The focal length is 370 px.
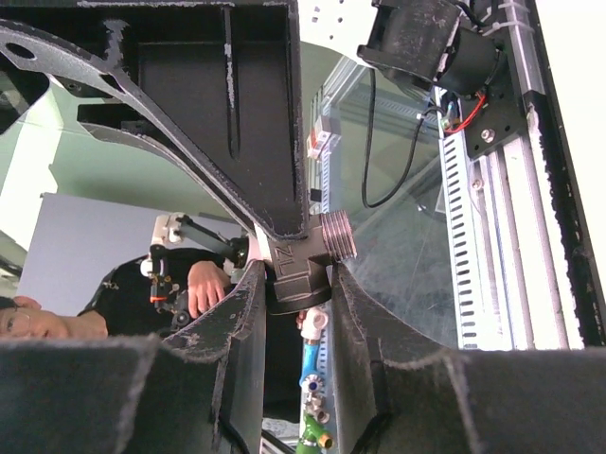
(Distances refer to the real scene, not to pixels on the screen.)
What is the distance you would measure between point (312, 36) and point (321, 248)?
0.331 m

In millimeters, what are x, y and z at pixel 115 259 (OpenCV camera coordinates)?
(-943, 163, 1826)

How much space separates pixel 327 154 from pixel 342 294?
750 millimetres

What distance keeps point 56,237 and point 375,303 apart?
2.075 meters

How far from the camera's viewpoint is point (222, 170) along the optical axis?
0.126 m

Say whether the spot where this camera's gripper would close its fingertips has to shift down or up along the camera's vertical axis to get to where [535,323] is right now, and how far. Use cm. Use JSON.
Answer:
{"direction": "down", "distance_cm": 6.8}

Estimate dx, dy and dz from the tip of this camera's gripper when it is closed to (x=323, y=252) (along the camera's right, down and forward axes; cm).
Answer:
(0.8, -0.8, -1.3)

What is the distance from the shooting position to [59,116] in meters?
1.406

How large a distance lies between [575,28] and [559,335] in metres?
0.271

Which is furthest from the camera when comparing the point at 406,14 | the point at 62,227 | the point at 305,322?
the point at 62,227

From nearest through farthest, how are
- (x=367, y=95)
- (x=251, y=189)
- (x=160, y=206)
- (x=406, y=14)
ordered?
(x=251, y=189) < (x=406, y=14) < (x=367, y=95) < (x=160, y=206)

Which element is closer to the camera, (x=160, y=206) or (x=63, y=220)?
(x=63, y=220)

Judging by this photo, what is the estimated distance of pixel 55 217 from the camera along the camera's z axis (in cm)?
181.5

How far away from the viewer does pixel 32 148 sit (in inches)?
60.31

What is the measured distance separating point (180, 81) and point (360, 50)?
11.42 inches

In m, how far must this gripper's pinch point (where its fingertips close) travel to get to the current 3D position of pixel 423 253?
0.396

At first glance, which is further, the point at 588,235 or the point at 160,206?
the point at 160,206

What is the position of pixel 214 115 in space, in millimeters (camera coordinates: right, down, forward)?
(-32, -38, 128)

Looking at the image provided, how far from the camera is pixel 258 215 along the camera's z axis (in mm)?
126

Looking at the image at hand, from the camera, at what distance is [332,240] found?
13.5cm

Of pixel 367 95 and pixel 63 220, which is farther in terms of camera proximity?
pixel 63 220

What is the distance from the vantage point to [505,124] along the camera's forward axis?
0.373 meters

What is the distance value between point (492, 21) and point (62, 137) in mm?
1606

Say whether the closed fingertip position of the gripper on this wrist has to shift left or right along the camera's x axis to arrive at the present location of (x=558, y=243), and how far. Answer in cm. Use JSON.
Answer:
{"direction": "right", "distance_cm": 21.8}

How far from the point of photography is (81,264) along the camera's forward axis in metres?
1.761

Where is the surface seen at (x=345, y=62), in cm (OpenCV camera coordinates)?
(8.9, -37.2, 83.5)

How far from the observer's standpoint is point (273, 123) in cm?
12.9
